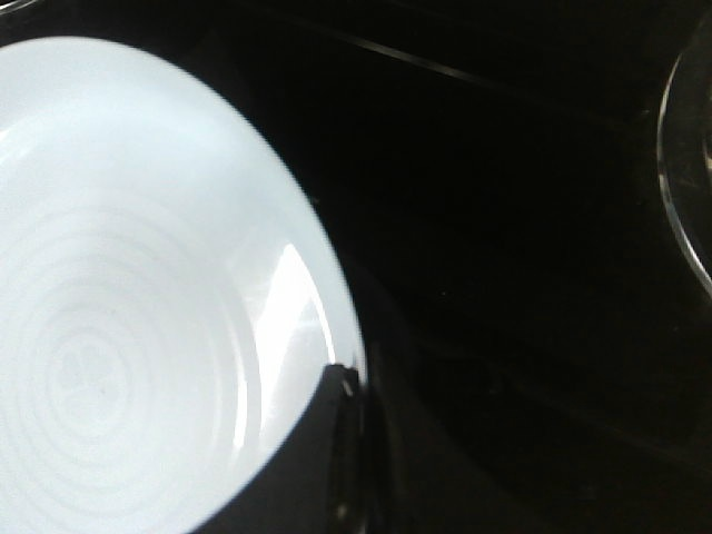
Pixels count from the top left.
### nearer the camera? the surface at <531, 38> or the surface at <49, 470>
surface at <49, 470>

### Which is at less depth: the surface at <189, 127> or the surface at <307, 473>?
surface at <307, 473>

### How far away from the viewer does the surface at <523, 447> sit in cm? A rough figure will do. Just the number.
19

### Looking at this photo, what's the depth of the surface at <359, 452> in cm? A rough figure will do. Just the number.
9

### Range to the surface at <569, 215> in cm? A rough figure will do. Just the number.
20

